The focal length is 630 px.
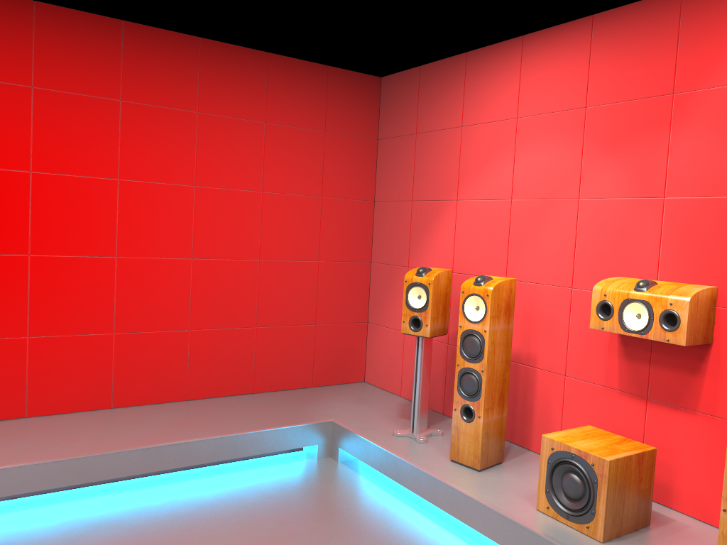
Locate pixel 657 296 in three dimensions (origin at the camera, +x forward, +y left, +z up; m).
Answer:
(2.86, -1.34, -0.11)

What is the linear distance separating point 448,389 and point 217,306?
173 cm

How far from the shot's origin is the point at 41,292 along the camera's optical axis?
12.6 feet

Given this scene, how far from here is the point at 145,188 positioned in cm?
414

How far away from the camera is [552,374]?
363 centimetres

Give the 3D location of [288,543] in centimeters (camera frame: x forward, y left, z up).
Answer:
(301, 36, -130)

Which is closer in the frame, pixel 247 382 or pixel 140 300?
pixel 140 300

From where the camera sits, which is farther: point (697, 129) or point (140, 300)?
point (140, 300)

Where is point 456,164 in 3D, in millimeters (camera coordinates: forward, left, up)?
(4328, -642, 744)

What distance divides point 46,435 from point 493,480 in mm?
2504

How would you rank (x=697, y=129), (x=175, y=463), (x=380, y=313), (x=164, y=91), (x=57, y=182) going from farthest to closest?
(x=380, y=313), (x=164, y=91), (x=57, y=182), (x=175, y=463), (x=697, y=129)

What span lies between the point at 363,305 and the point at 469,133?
5.56ft

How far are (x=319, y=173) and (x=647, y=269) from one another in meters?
2.55

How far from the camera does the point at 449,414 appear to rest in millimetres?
4373

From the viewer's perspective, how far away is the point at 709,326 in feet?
9.36

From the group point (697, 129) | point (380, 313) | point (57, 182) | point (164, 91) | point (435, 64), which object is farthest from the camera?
point (380, 313)

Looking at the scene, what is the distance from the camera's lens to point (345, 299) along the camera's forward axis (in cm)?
508

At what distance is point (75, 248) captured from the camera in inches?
155

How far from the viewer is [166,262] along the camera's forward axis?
167 inches

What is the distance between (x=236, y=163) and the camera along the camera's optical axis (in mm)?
4465

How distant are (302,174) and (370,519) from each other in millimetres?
2558

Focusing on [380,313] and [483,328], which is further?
[380,313]

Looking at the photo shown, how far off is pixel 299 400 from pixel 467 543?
71.7 inches
